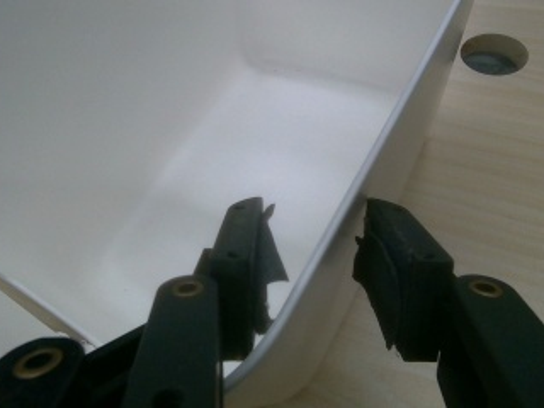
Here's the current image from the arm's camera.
What's the depth of point (216, 133) in this frame?
29 cm.
How much distance lies between point (247, 89) and point (424, 260), point to point?
26 cm.
Depth of point (388, 235) from the viewer?
8 cm.
Depth reading at point (247, 89)?
30 cm.
Checking: how far is point (454, 209) from my camera right now?
23 cm.
